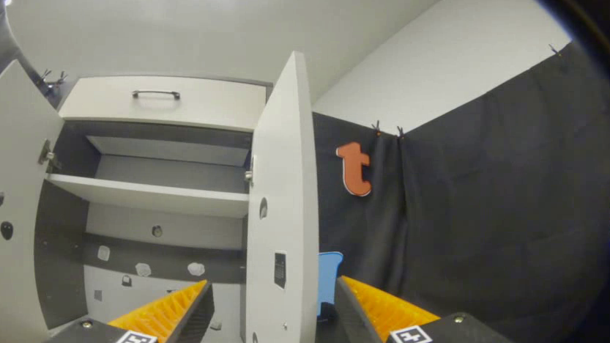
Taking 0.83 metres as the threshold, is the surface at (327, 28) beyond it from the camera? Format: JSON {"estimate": true}
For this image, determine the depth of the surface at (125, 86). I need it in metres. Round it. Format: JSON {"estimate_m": 0.46}
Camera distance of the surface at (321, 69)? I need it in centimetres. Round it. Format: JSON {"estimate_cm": 227}
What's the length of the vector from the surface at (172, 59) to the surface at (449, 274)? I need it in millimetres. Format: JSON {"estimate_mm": 2848}
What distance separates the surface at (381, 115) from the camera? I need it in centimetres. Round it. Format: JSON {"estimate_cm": 161}
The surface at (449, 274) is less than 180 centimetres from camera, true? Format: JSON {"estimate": true}
